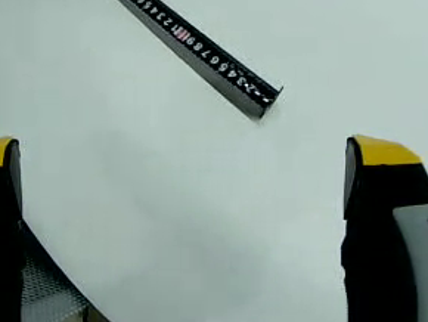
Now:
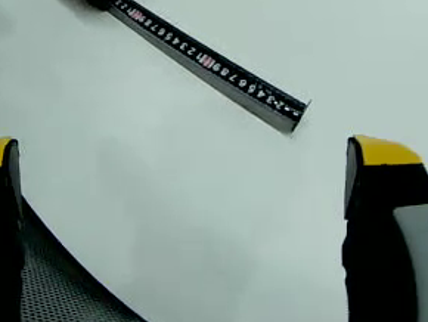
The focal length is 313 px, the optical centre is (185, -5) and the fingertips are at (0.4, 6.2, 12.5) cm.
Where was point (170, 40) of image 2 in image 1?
[148, 9]
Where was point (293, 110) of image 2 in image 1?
[264, 95]
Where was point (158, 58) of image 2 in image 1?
[135, 27]
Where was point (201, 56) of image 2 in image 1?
[176, 28]
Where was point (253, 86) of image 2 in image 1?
[224, 65]
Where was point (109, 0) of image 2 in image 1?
out of view
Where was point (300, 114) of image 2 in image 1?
[271, 100]
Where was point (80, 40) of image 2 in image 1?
[62, 3]
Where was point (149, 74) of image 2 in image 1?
[125, 43]
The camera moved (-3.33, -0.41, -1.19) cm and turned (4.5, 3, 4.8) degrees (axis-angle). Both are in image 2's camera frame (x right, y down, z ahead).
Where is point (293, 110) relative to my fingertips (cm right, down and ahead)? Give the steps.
Match in image 1: (264, 95)
Lens distortion: too large to triangulate
Depth by eye ≈ 23.9 cm
Right of the camera ≈ 9.1 cm
Down from the camera ≈ 9.6 cm
From the fingertips = (right, down, depth) − fingertips = (9.1, 9.6, 23.9) − (0.4, 6.2, 12.5) = (8.7, 3.4, 11.4) cm
Is that point where the fingertips would close? no
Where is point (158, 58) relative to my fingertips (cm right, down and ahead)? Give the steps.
Match in image 1: (135, 27)
Lens distortion: small
Without the rotation = (135, 27) rotated by (-4.5, -3, -4.8) degrees = (121, 57)
Shift in x = 121 − 158 = -37 px
Pixels from centre = 121 − 185 = -64 px
Depth = (focal length × move right − pixels from centre × move ahead) / shift = (313 × (-3.33) − (-64) × (-1.19)) / (-37) = (-1042.29 − 76.16) / (-37) = -1118.45 / (-37) = 30.2 cm
Right of the camera = (x − centre x) × depth / focal length = (158 − 185) × 30.2 / 313 = -2.6 cm
Down from the camera = (y − centre y) × depth / focal length = (58 − (-5)) × 30.2 / 313 = 6.1 cm
From the fingertips = (right, down, depth) − fingertips = (-2.6, 6.1, 30.2) − (0.4, 6.2, 12.5) = (-3.0, -0.1, 17.7) cm
Is that point where the fingertips would close? no
